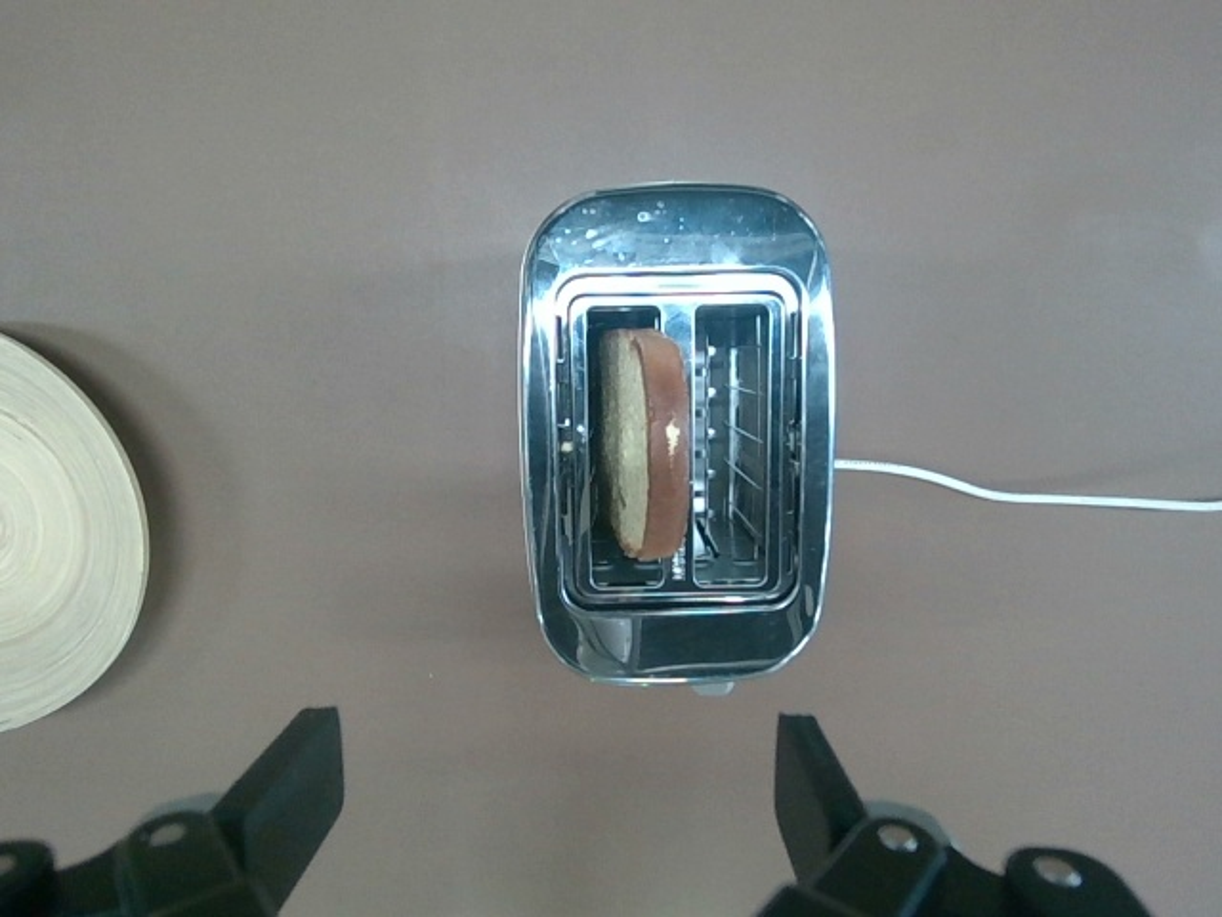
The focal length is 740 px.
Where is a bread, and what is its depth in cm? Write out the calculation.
Pixel: (646, 425)
Edge pixels: (643, 329), (647, 558)
Size in the image = √((647 - 643)² + (558 - 329)²) = 229 px
Actual size ≈ 10.2 cm
Distance from the camera = focal length × actual size / size in the image = 740 × 10.2 / 229 = 33.0 cm
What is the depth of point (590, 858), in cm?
59.4
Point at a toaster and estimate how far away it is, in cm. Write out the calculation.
Pixel: (715, 266)
Edge pixels: (676, 184), (676, 681)
Size in the image = 681 - 184 = 497 px
Actual size ≈ 24.5 cm
Distance from the camera = focal length × actual size / size in the image = 740 × 24.5 / 497 = 36.5 cm
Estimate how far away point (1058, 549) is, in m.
0.563
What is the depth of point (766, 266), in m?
0.349
